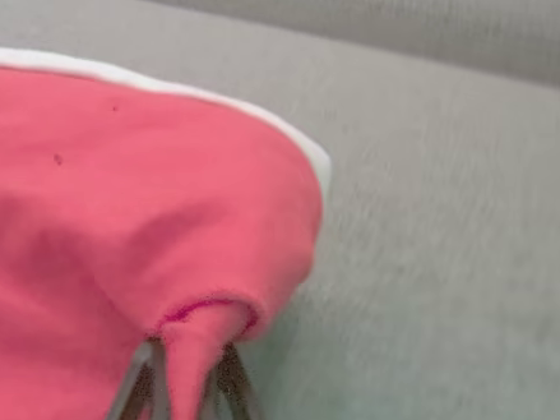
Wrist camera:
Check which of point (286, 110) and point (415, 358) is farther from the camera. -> point (286, 110)
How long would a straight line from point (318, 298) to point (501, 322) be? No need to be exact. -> 5cm
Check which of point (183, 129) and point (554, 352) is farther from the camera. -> point (554, 352)
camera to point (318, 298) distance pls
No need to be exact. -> 17cm
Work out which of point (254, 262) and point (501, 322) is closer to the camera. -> point (254, 262)
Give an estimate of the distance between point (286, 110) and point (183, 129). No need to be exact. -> 12cm
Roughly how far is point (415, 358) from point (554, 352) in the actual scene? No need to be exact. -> 4cm
